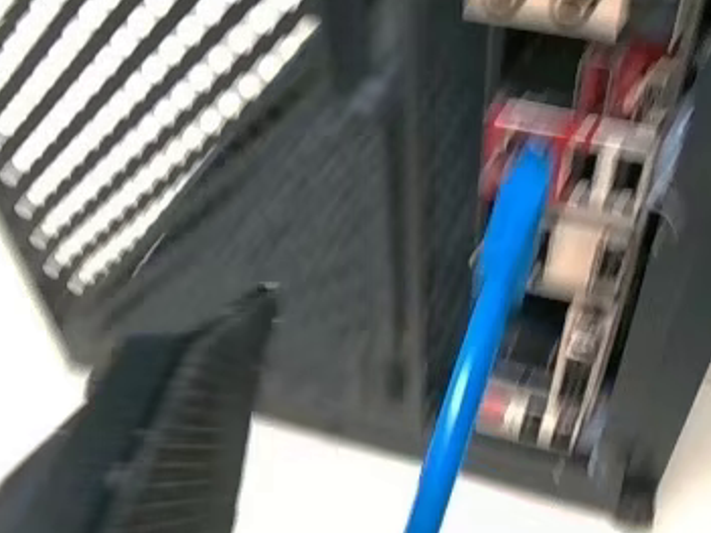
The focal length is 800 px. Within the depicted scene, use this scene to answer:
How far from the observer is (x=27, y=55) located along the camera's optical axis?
0.185 metres

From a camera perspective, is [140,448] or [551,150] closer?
[140,448]

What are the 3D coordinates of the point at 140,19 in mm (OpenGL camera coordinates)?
(-43, 50, -167)

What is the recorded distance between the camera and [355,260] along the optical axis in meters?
0.196

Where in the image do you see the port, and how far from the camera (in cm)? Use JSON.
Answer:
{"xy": [519, 138], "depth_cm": 15.9}

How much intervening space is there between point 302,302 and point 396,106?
0.070 metres

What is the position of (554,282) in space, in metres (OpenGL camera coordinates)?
(0.046, -0.004, -0.183)

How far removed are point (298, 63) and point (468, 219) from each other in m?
0.050

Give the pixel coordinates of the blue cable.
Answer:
(464,418)

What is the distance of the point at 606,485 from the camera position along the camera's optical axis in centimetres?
22.3

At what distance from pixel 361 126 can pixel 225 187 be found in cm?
4.1

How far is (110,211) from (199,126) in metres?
0.046

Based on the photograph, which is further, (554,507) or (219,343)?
(554,507)

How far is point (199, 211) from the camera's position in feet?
0.664

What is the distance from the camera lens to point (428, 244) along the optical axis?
186mm

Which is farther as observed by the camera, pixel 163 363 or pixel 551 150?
pixel 551 150

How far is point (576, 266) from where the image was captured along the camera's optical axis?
17.8 cm

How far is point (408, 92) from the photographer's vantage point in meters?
0.159

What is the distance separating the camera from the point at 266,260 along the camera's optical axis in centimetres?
20.6
